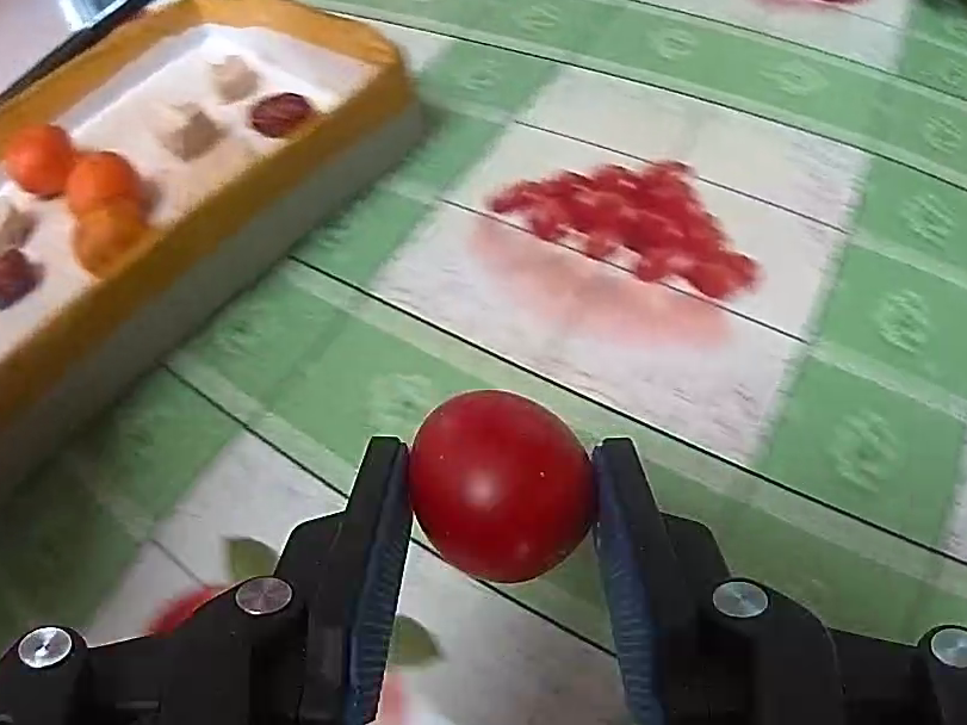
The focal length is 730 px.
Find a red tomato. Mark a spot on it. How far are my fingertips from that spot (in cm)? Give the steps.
Where the fingertips would meet: pixel (497, 470), depth ~ 12.9 cm
Red tomato: pixel (500, 476), depth ~ 10.3 cm
Ahead = object depth - fingertip depth = 10.3 - 12.9 = -2.6 cm
Right of the fingertips ~ 0.0 cm
Down from the fingertips ~ -0.7 cm
Total distance = sqrt(ahead**2 + right**2 + down**2) = sqrt((-2.6)**2 + 0.0**2 + (-0.7)**2) = 2.7 cm
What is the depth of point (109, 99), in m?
0.348
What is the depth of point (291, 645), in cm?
7.0
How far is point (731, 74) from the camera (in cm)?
29.2
